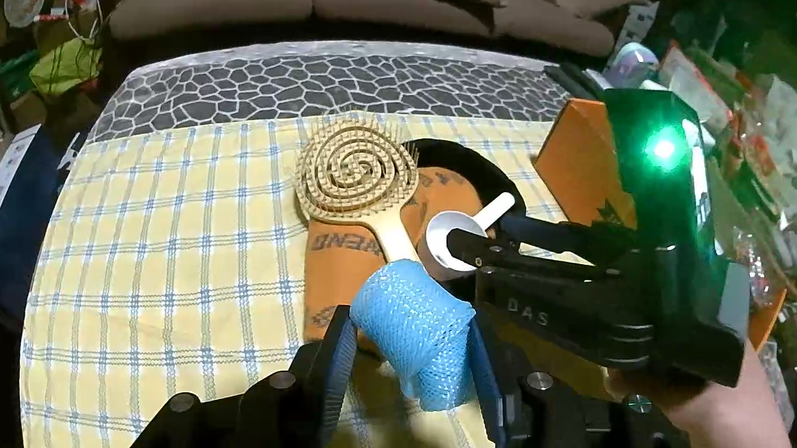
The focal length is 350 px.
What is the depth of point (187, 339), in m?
0.179
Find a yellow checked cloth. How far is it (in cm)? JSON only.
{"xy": [169, 285], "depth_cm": 19.8}
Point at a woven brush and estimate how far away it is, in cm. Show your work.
Position in the image: (355, 174)
Endpoints: (295, 189), (415, 188)
Span in the image = √((415 - 295)² + (189 - 188)²) = 120 px
Real span ≈ 8.5 cm
Depth = focal length · real span / span in the image = 350 · 8.5 / 120 = 24.8 cm
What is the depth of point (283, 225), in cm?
25.0
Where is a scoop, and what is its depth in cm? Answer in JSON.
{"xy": [445, 267], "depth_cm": 21.4}
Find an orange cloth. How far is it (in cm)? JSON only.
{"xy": [343, 257], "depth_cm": 20.3}
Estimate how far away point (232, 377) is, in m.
0.174
